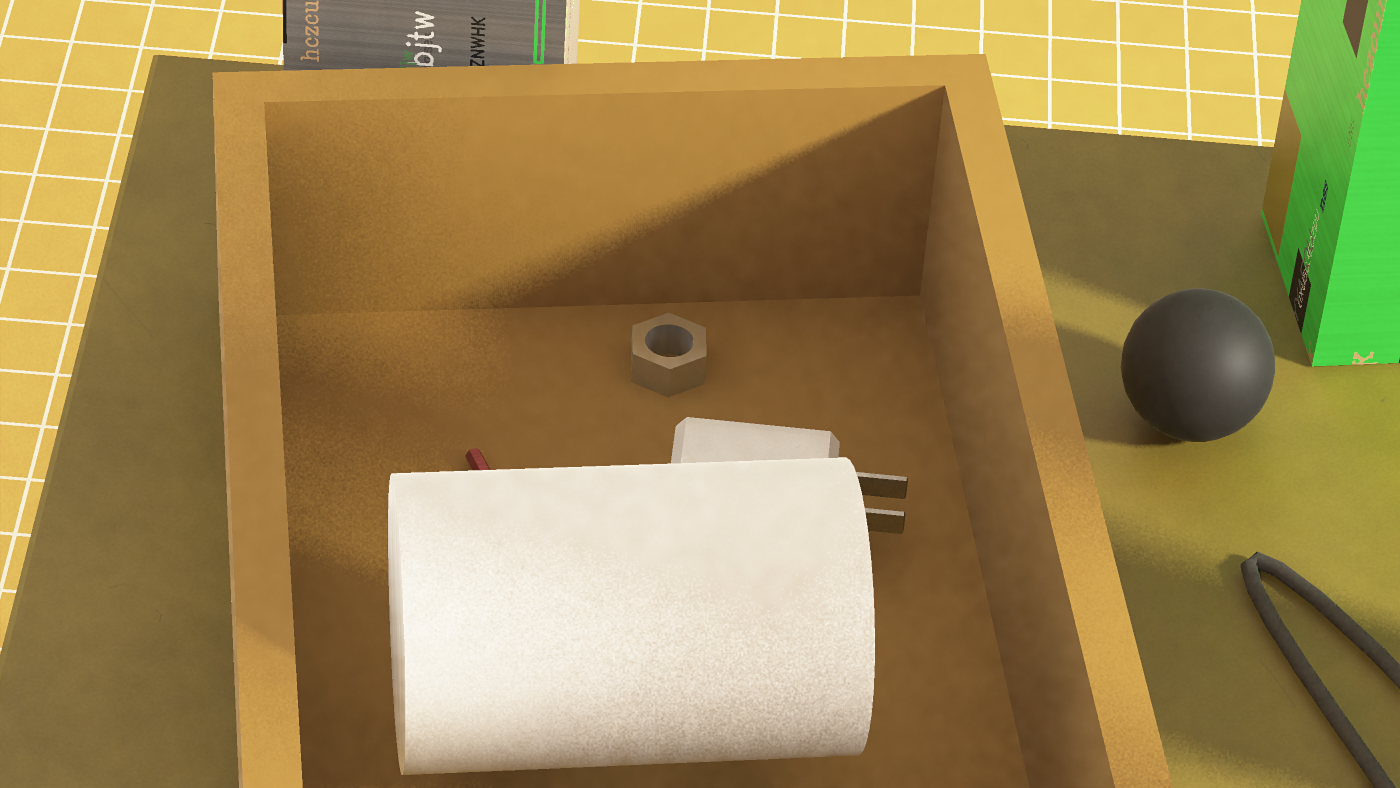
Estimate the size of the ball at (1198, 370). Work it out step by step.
Physical size ≈ 3.9 cm
Endpoints: (1198, 288), (1198, 441)
Size in the image = 441 − 288 = 153 px
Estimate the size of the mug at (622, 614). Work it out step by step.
Physical size ≈ 10.7 cm
Endpoints: (390, 624), (873, 605)
Size in the image = √((873 − 390)² + (624 − 605)²) = 483 px
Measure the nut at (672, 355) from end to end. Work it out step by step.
Physical size ≈ 2.0 cm
Endpoints: (631, 355), (706, 355)
Size in the image = 706 − 631 = 75 px
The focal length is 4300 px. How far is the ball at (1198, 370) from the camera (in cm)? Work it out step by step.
Depth = focal length × physical size / size in the image = 4300 × 3.9 / 153 = 109.6 cm
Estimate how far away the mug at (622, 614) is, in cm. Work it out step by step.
Depth = focal length × physical size / size in the image = 4300 × 10.7 / 483 = 95.3 cm
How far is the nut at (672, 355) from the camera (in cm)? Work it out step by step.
Depth = focal length × physical size / size in the image = 4300 × 2.0 / 75 = 114.7 cm
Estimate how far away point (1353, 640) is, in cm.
107.1
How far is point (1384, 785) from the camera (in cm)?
103.2
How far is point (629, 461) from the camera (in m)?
1.103
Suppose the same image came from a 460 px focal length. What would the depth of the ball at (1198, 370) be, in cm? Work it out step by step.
Depth = focal length × physical size / size in the image = 460 × 3.9 / 153 = 11.7 cm
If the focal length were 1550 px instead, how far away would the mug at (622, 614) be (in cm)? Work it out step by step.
Depth = focal length × physical size / size in the image = 1550 × 10.7 / 483 = 34.3 cm
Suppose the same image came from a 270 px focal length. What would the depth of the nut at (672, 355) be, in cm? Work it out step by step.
Depth = focal length × physical size / size in the image = 270 × 2.0 / 75 = 7.2 cm
